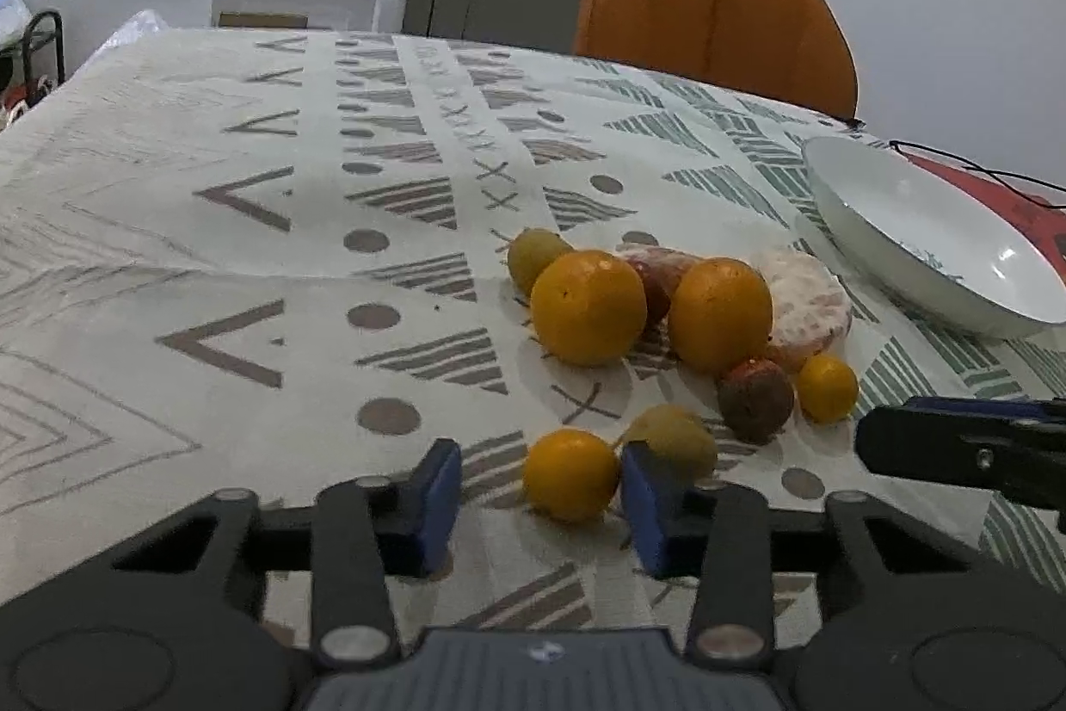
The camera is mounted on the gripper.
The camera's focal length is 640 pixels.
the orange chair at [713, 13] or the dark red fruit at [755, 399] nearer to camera the dark red fruit
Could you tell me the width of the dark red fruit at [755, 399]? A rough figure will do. 0.03 metres
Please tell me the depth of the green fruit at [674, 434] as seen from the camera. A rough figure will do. 0.17 metres
